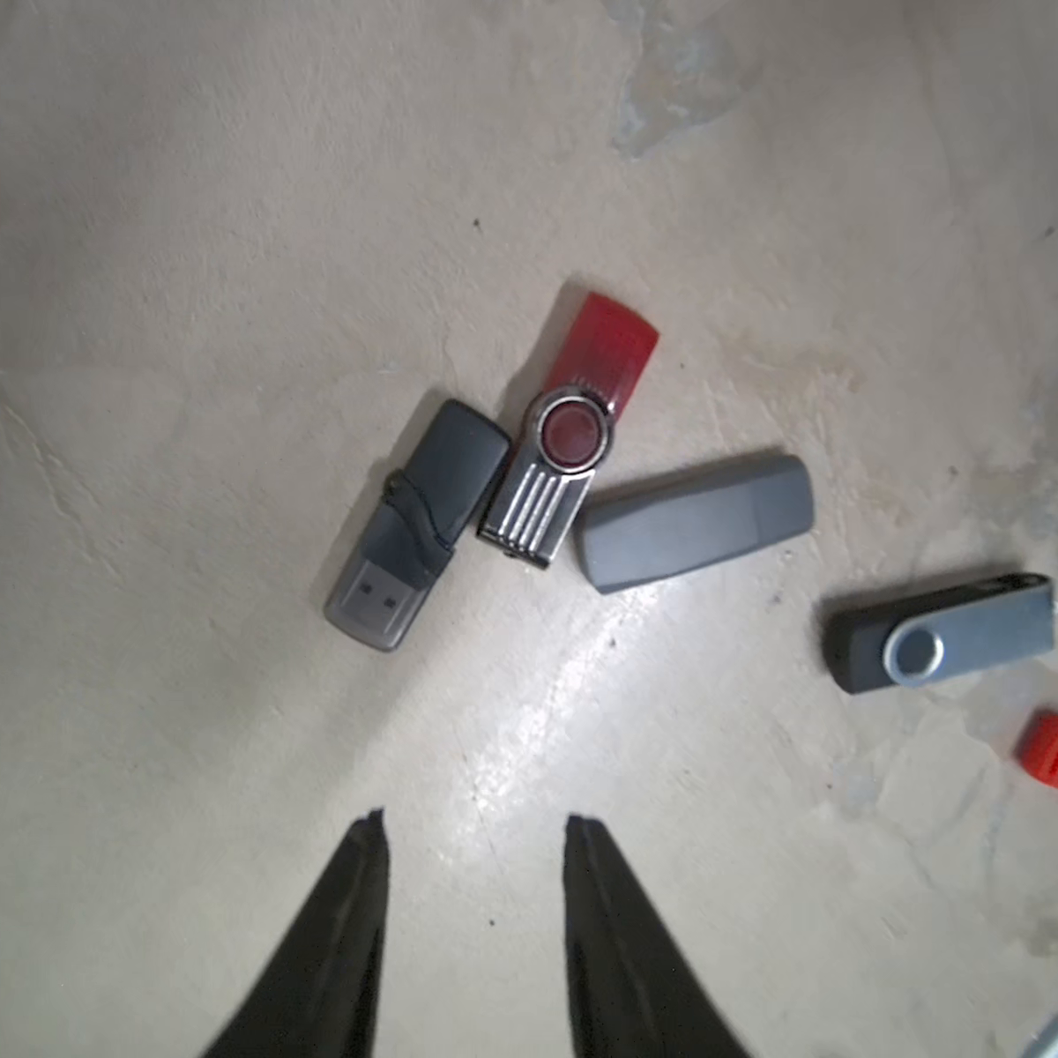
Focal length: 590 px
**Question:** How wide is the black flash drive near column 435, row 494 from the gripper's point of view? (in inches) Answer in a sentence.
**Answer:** Width-wise, the black flash drive near column 435, row 494 comes in at 0.7 in.

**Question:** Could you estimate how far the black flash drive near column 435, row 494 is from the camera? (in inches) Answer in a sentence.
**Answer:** From the lens, the black flash drive near column 435, row 494 is about 5.0 in away.

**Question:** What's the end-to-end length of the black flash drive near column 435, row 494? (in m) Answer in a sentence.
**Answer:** Tip to tip, the black flash drive near column 435, row 494 measures about 0.053 m.

